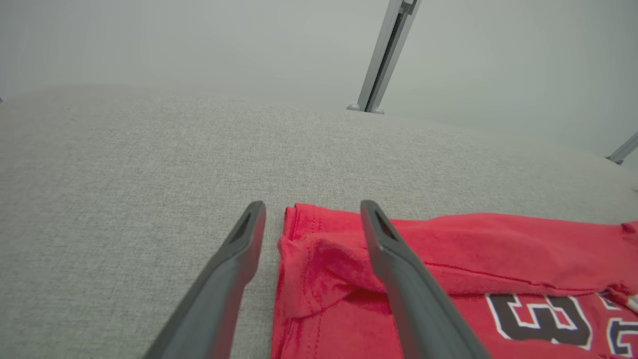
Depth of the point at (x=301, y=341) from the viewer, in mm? It's 119 millimetres away.
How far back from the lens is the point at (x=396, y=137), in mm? It's about 321 millimetres away.
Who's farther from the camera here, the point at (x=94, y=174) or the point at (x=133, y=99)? My answer is the point at (x=133, y=99).
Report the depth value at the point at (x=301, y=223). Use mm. Somewhere near 162 millimetres.
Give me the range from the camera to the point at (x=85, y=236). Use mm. I'd say 150 millimetres.
